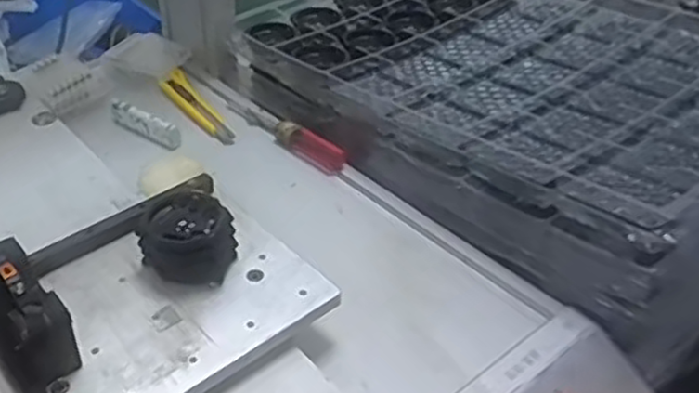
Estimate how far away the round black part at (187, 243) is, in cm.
45.8
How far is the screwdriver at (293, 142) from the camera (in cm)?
63.5
